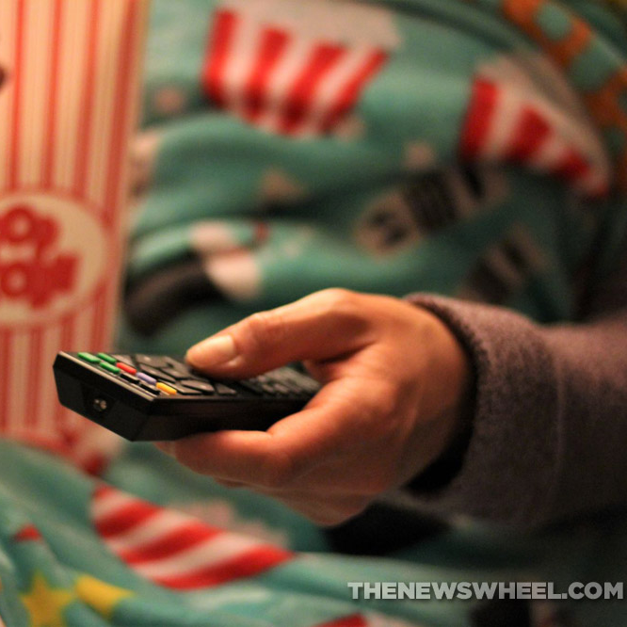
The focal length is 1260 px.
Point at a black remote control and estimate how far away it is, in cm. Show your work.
Location: (172, 395)
Opposite edges: (57, 388), (306, 403)
Size in pixels = √((306 - 57)² + (403 - 388)²) = 249 px
True size ≈ 9.5 cm
Distance = focal length · true size / size in pixels = 1260 · 9.5 / 249 = 48.1 cm
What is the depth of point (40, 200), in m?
0.634
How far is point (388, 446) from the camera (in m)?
0.534
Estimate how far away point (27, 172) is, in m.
0.630
